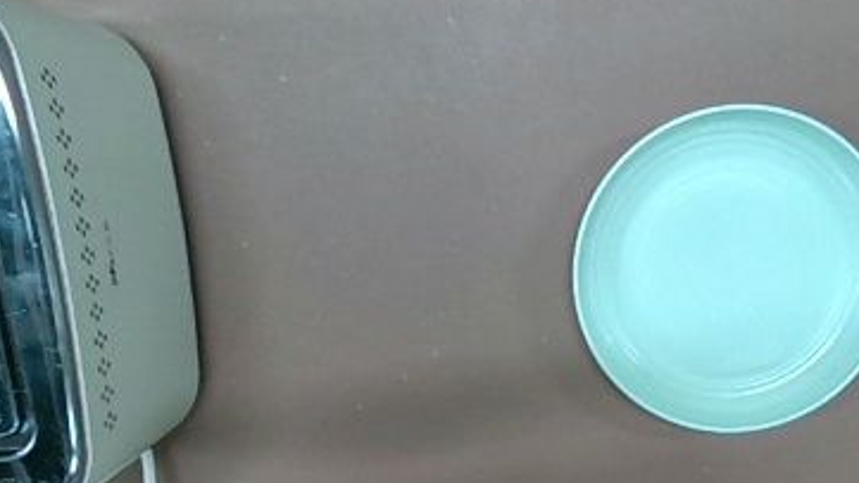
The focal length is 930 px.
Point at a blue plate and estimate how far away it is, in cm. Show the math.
Pixel: (741, 248)
Opposite edges: (737, 105), (737, 431)
Size in the image = 431 - 105 = 326 px
True size ≈ 20.0 cm
Depth = focal length × true size / size in the image = 930 × 20.0 / 326 = 57.1 cm
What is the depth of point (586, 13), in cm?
54.5
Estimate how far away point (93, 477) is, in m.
0.43
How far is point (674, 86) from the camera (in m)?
0.56
